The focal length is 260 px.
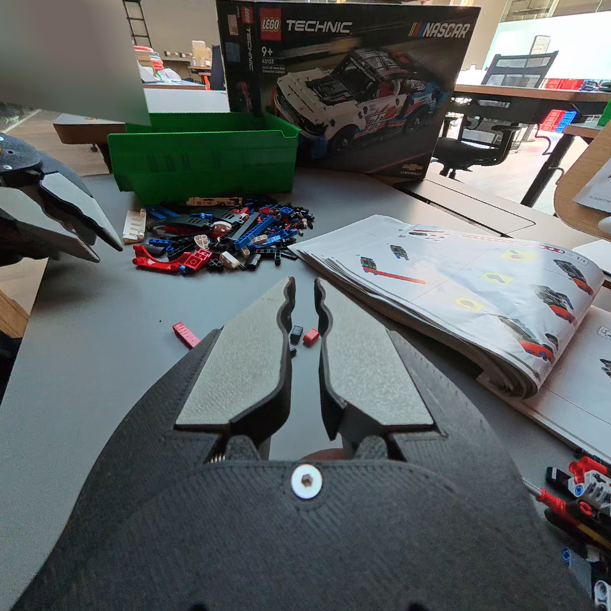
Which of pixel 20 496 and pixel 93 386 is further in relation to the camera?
pixel 93 386

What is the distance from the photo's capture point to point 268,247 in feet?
1.11

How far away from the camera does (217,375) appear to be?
0.08 metres

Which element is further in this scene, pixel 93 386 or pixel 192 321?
pixel 192 321

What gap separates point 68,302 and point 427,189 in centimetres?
62.8

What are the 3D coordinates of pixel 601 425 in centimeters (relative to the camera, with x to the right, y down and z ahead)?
(20.5, 8.4, 17.8)

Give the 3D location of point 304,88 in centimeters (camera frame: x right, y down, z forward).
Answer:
(-0.2, -44.7, 52.7)

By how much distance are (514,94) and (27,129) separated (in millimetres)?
5264

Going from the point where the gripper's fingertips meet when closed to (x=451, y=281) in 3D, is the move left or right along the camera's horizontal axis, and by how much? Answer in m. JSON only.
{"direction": "right", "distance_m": 0.151}

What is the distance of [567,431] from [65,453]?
32.6cm

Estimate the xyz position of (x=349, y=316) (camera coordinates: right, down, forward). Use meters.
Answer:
(0.018, 0.005, 0.103)

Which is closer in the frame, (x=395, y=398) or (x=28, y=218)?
(x=395, y=398)

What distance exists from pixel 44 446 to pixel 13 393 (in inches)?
2.30

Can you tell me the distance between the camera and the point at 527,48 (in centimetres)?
454.3

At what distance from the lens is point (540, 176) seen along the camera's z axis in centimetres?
153.1

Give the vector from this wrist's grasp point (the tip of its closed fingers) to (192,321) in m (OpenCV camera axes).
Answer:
(-0.106, 0.029, 0.089)

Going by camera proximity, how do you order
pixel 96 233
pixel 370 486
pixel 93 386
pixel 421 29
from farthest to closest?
pixel 421 29 > pixel 96 233 > pixel 93 386 > pixel 370 486

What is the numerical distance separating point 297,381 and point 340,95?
59.4cm

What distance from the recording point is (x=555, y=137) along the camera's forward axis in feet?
13.94

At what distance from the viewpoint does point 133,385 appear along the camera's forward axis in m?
0.19

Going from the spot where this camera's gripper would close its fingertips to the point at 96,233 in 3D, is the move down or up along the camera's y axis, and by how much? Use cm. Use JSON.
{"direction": "up", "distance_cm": 6.1}

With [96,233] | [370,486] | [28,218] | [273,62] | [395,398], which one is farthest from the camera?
[273,62]

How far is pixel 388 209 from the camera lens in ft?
1.50

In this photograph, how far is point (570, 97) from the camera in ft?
3.83

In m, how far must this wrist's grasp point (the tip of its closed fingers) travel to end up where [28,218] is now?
0.27

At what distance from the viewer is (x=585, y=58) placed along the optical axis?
4.06 metres

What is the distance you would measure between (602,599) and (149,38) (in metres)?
7.72
